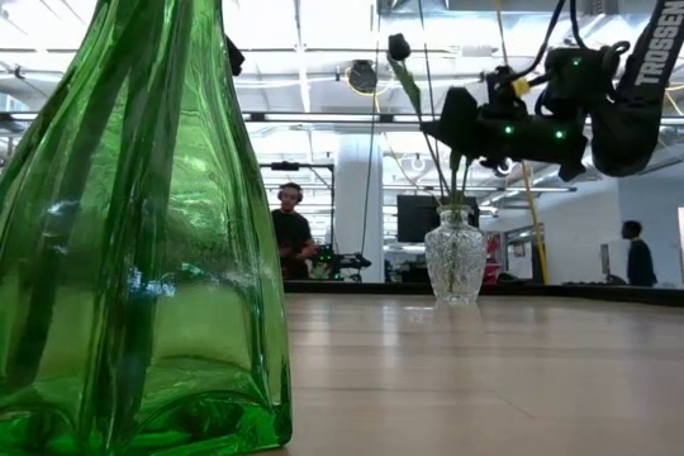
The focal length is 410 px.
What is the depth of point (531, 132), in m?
0.496
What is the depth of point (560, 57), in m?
0.490
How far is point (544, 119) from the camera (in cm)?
49.4
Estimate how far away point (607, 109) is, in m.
0.440
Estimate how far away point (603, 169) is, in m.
0.472
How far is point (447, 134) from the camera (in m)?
0.500
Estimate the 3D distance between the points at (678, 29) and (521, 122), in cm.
16.6
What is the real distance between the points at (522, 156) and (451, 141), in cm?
9.1
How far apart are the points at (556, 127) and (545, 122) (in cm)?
1.5
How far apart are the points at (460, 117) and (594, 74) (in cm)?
15.3
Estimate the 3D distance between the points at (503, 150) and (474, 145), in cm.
3.8
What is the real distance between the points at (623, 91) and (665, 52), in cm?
5.0
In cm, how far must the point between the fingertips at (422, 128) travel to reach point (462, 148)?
7.1
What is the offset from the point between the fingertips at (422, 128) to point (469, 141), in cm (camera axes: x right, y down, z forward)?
4.4, 3.4, -7.1
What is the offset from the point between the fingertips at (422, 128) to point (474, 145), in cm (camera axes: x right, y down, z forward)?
4.7, 4.1, -8.0
